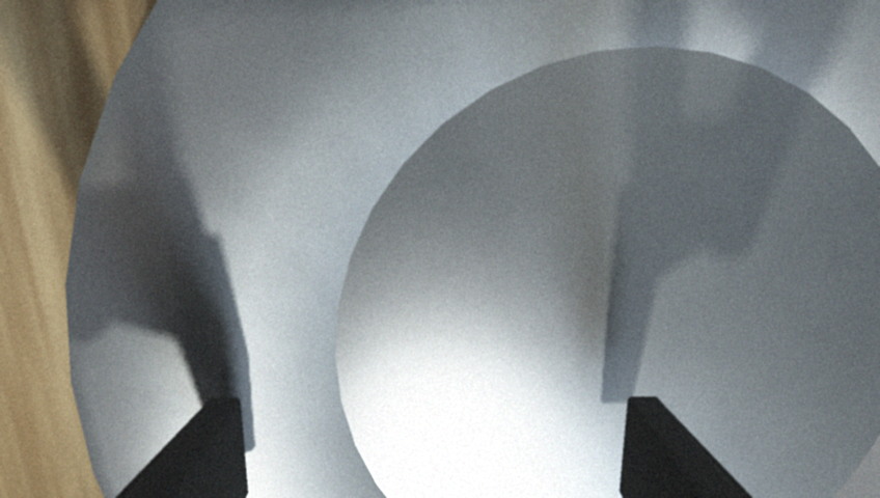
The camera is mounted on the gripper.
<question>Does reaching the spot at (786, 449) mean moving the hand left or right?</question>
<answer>Right.</answer>
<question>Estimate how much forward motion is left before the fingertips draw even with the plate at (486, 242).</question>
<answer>Roughly 0.6 inches.</answer>
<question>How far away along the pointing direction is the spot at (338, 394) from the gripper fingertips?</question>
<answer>Roughly 0.5 inches.</answer>
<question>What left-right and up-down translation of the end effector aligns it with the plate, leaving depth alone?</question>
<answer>Right by 0.4 inches / up by 1.4 inches.</answer>
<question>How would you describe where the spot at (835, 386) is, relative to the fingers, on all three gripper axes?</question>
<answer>Right by 3.5 inches / up by 0.2 inches / forward by 0.6 inches.</answer>
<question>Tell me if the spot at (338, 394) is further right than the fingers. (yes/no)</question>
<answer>No.</answer>
